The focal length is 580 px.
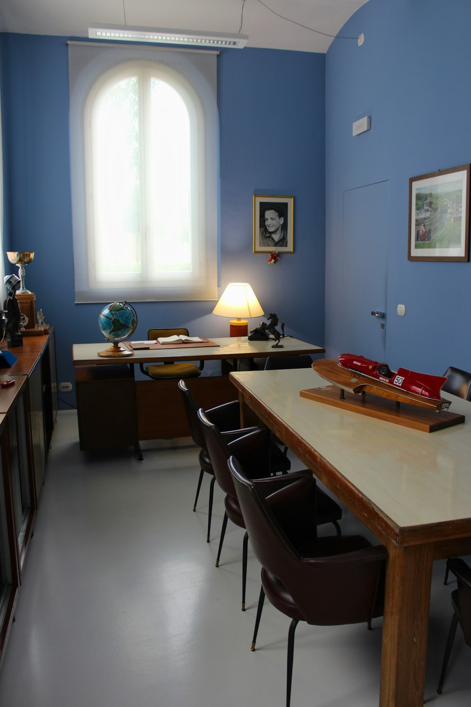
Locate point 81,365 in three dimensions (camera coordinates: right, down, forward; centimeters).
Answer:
(-107, 9, 399)

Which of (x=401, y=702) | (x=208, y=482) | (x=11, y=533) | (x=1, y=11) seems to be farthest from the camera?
(x=1, y=11)

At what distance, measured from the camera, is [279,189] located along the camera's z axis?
19.1 ft

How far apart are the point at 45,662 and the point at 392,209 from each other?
394 centimetres

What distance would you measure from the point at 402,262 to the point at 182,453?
2.24 m

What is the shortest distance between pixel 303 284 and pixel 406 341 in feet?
5.67

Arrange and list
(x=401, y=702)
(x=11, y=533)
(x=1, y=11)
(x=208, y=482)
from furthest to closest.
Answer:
(x=1, y=11), (x=208, y=482), (x=11, y=533), (x=401, y=702)

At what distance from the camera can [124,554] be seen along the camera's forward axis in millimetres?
2814

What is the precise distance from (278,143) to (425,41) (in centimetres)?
194

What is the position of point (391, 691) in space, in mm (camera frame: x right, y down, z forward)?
(405, 875, 1497)

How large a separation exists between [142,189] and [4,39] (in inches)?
66.3

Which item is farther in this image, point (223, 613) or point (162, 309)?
point (162, 309)

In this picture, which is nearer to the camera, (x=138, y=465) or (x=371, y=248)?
(x=138, y=465)

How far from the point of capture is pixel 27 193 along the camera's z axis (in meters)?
5.22

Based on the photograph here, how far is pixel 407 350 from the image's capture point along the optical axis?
4.51 m

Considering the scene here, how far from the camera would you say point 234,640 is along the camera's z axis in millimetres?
2154

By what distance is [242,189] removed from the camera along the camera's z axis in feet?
18.8

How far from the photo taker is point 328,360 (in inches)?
113

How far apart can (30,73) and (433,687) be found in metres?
5.41

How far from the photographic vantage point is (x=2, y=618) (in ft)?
6.95

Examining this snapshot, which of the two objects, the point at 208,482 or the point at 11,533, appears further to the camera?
the point at 208,482

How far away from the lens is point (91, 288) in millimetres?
5492

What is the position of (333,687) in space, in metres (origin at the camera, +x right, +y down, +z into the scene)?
(0.32, 1.10, 1.91)
